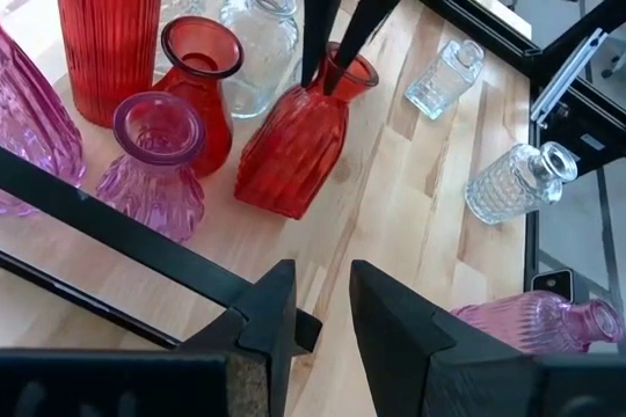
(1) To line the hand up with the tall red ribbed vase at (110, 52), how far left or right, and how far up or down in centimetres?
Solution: left 11.4, then up 6.8
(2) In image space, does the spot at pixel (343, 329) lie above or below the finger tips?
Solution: below
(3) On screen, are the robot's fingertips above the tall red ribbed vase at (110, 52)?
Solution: no
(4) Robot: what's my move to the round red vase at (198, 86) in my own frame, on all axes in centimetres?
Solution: left 6.1, then up 5.0, then forward 11.4
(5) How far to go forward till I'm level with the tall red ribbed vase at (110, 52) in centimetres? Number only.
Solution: 13.2
